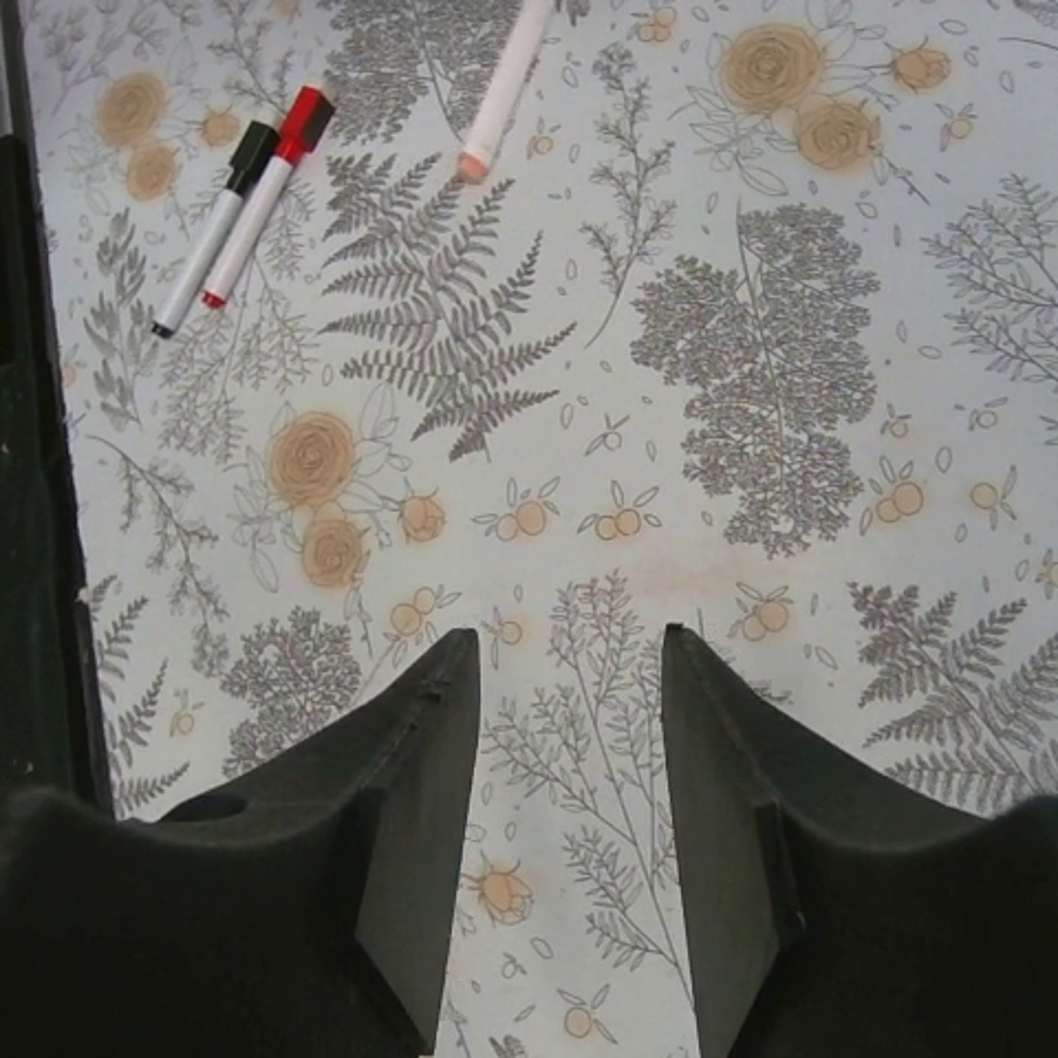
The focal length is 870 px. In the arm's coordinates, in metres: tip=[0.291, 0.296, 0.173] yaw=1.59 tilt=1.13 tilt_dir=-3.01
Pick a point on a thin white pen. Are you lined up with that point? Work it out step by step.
Thin white pen: at (525, 38)
Spot straight below the gripper: (682, 701)
Error right in the image: about -0.058 m
Error up in the image: about 0.276 m
Image right, in the arm's axes = (cos(yaw), sin(yaw)) = (cos(1.59), sin(1.59)) = (-0.019, 1.000)
Image up, in the arm's axes = (-sin(yaw), cos(yaw)) = (-1.000, -0.019)
Move = error right * image right + error up * image up = -0.058 * (-0.019, 1.000) + 0.276 * (-1.000, -0.019) = (-0.275, -0.063) m
New position = tip + move = (0.291, 0.296) + (-0.275, -0.063) = (0.016, 0.233) m
Length of the move = sqrt((-0.275)^2 + (-0.063)^2) = 0.282 m
Lined up (within 0.02 m)? 0.282 >= 0.02, so no
